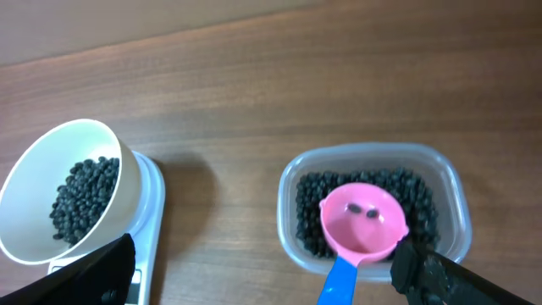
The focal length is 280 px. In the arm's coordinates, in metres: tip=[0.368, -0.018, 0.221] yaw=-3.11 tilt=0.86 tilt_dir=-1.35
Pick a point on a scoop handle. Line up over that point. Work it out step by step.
Scoop handle: pixel (340, 286)
Going straight down, the gripper lands at: (309, 265)
Offset right in the image: about 0.024 m
Offset up in the image: about -0.017 m
Image right, in the arm's axes = (cos(yaw), sin(yaw)) = (cos(-3.11), sin(-3.11)) = (-1.000, -0.032)
Image up, in the arm's axes = (-sin(yaw), cos(yaw)) = (0.032, -1.000)
Move = offset right * image right + offset up * image up = 0.024 * (-1.000, -0.032) + (-0.017) * (0.032, -1.000) = (-0.025, 0.016) m
New position = tip + move = (0.368, -0.018) + (-0.025, 0.016) = (0.343, -0.002) m
Length of the move = sqrt((-0.025)^2 + 0.016^2) = 0.030 m
Lined up to begin with (within 0.02 m)? 0.030 >= 0.02, so no
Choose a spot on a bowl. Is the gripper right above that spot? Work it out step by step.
Bowl: pixel (81, 140)
Going straight down, the gripper lands at: (309, 265)
Offset right in the image: about -0.290 m
Offset up in the image: about 0.150 m
Image right, in the arm's axes = (cos(yaw), sin(yaw)) = (cos(-3.11), sin(-3.11)) = (-1.000, -0.032)
Image up, in the arm's axes = (-sin(yaw), cos(yaw)) = (0.032, -1.000)
Move = offset right * image right + offset up * image up = -0.290 * (-1.000, -0.032) + 0.150 * (0.032, -1.000) = (0.295, -0.141) m
New position = tip + move = (0.368, -0.018) + (0.295, -0.141) = (0.663, -0.159) m
Length of the move = sqrt(0.295^2 + (-0.141)^2) = 0.327 m
Lined up (within 0.02 m)? 0.327 >= 0.02, so no
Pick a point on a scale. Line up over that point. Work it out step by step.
Scale: pixel (144, 228)
Going straight down, the gripper lands at: (309, 265)
Offset right in the image: about -0.211 m
Offset up in the image: about 0.044 m
Image right, in the arm's axes = (cos(yaw), sin(yaw)) = (cos(-3.11), sin(-3.11)) = (-1.000, -0.032)
Image up, in the arm's axes = (-sin(yaw), cos(yaw)) = (0.032, -1.000)
Move = offset right * image right + offset up * image up = -0.211 * (-1.000, -0.032) + 0.044 * (0.032, -1.000) = (0.212, -0.037) m
New position = tip + move = (0.368, -0.018) + (0.212, -0.037) = (0.580, -0.055) m
Length of the move = sqrt(0.212^2 + (-0.037)^2) = 0.215 m
Lined up to begin with (within 0.02 m)? 0.215 >= 0.02, so no
